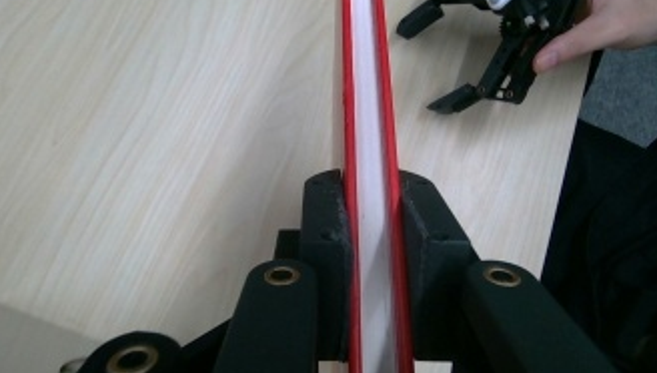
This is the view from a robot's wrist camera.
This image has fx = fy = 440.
I'm trying to tell which is farther from the camera, the red book at x=367, y=87 or point x=615, y=65.
A) point x=615, y=65
B) the red book at x=367, y=87
-> A
In terms of depth, which comes first from the camera: the table at x=123, y=125 or point x=521, y=289?
A) the table at x=123, y=125
B) point x=521, y=289
-> B
Work out whether point x=511, y=315 or point x=181, y=309 is the more distant one.
A) point x=511, y=315
B) point x=181, y=309
-> B
